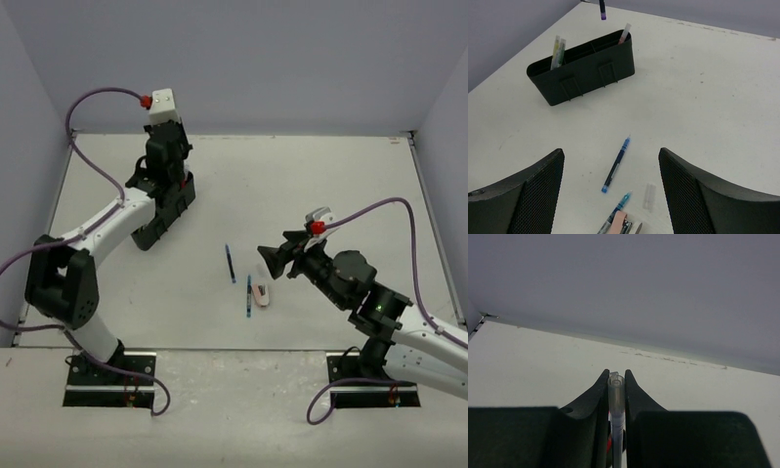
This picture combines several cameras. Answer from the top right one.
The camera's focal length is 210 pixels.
<question>Please work out how wide the black organiser tray @ 593,71 is. (Unit: cm)</question>
<answer>10.5 cm</answer>
<question>Between the blue pen @ 616,163 and the black organiser tray @ 593,71, which is at greater depth?</question>
<answer>the black organiser tray</answer>
<question>Before I go further, how long is the black organiser tray @ 593,71? (Unit: cm)</question>
<answer>22.7 cm</answer>
